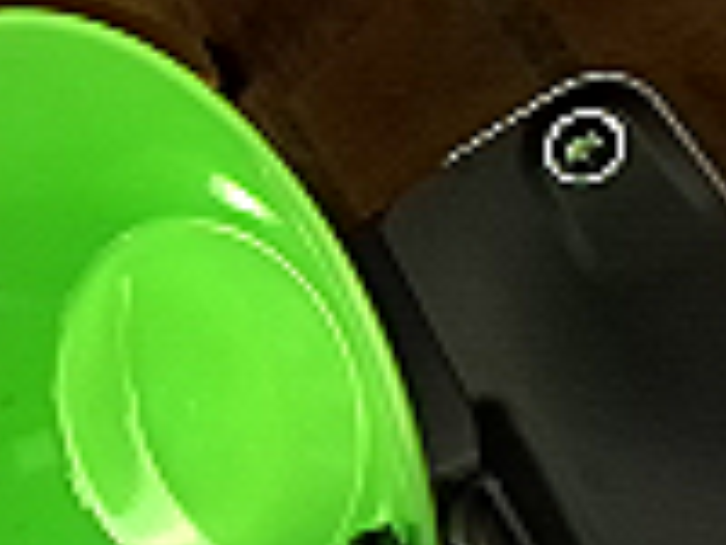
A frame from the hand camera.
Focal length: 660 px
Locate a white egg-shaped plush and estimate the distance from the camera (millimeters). There isn't a white egg-shaped plush in this view.
Distance of the spot at (134, 69) from the lens? Answer in millimeters. Depth: 127 mm.
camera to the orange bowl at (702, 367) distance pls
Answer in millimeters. The camera can't see the orange bowl from here.
Guess how far the spot at (468, 534) is from the lens. Answer in millimeters. It's 470 mm away.
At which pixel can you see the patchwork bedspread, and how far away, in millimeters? I can't tell, because I don't see any patchwork bedspread.
